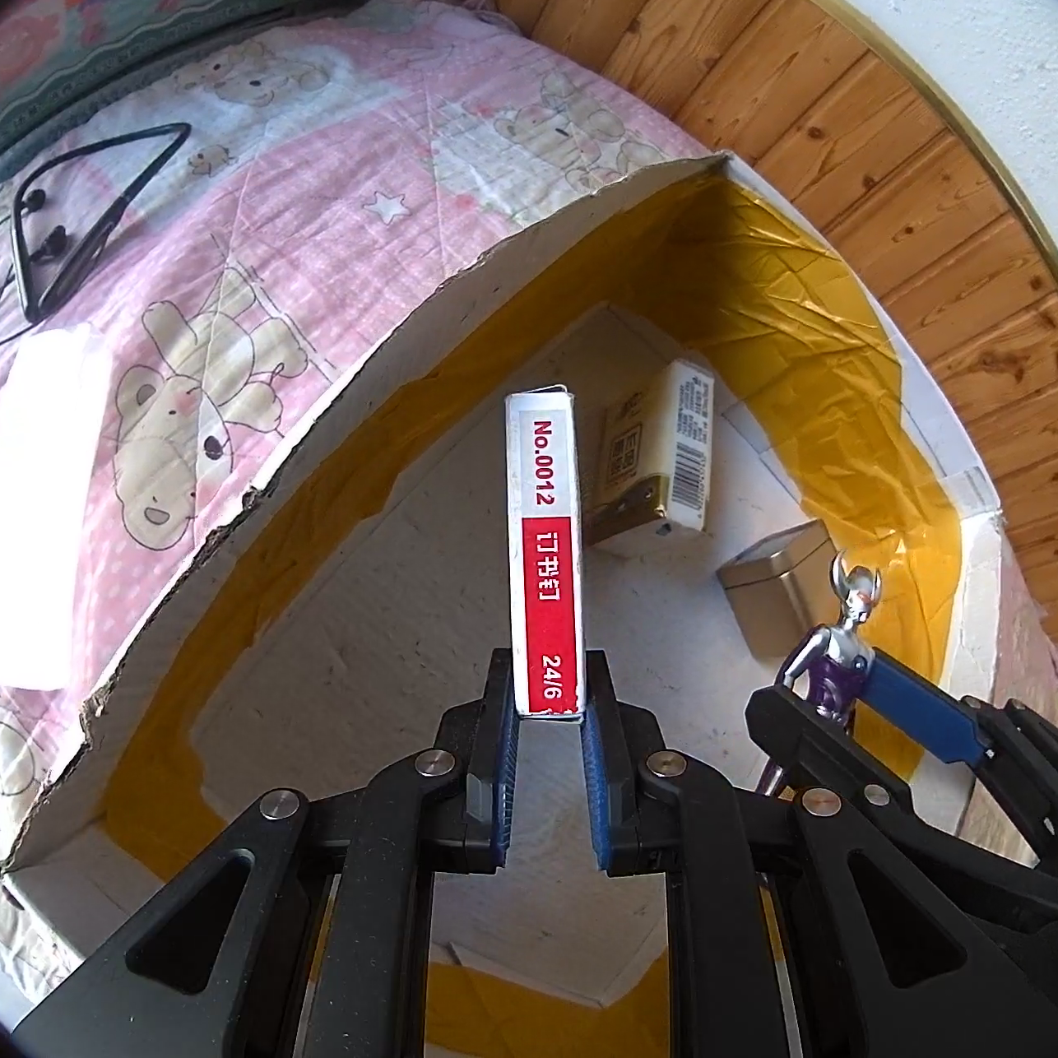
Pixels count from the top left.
the red-and-white packet width across: 1.4 cm
the red-and-white packet longest dimension: 6.7 cm
estimated depth of the red-and-white packet: 10.3 cm
